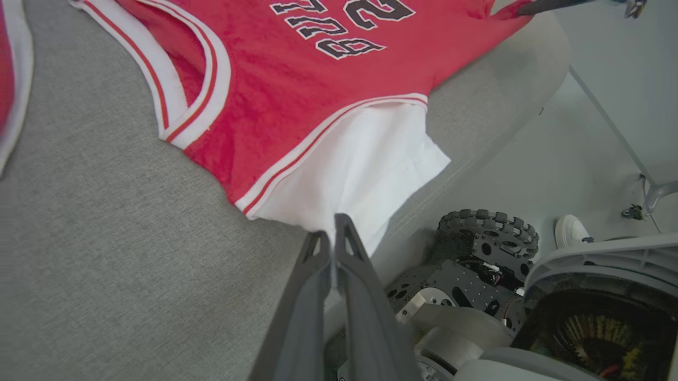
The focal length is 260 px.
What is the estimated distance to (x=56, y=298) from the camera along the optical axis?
13.8 cm

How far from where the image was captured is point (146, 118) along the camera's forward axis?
177 mm

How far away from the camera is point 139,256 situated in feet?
0.51

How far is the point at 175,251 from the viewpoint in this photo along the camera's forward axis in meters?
0.16

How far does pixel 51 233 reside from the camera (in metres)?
0.14

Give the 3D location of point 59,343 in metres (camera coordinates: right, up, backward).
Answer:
(-0.156, -0.078, -0.135)

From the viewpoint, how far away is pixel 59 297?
0.14m

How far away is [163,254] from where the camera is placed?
160 millimetres

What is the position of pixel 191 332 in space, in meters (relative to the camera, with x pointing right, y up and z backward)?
(-0.092, -0.080, -0.160)

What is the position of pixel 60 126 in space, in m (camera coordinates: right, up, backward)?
(-0.176, 0.049, -0.156)

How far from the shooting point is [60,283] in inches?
5.51

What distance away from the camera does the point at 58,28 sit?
0.17 meters
